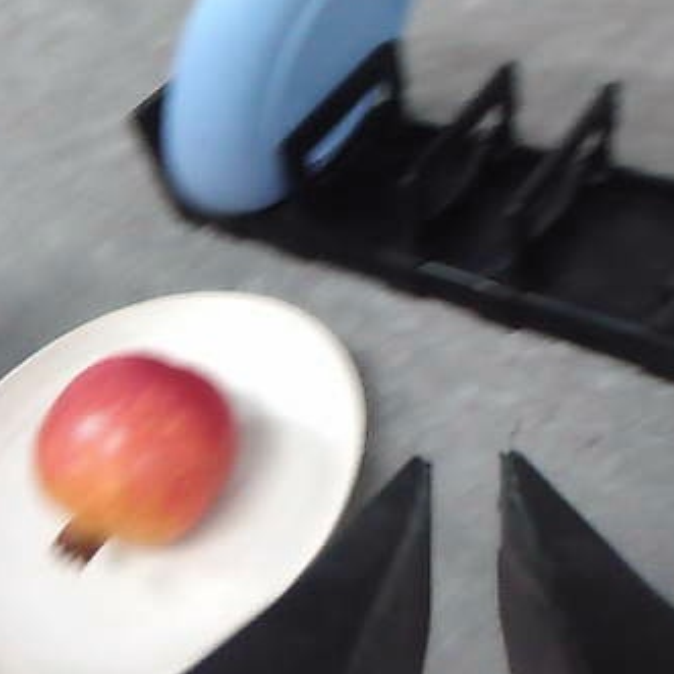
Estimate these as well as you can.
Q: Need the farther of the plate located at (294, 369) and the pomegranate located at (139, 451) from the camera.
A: plate
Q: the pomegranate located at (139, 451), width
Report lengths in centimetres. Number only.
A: 8.0
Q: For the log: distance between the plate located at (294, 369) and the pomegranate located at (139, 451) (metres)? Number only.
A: 0.096
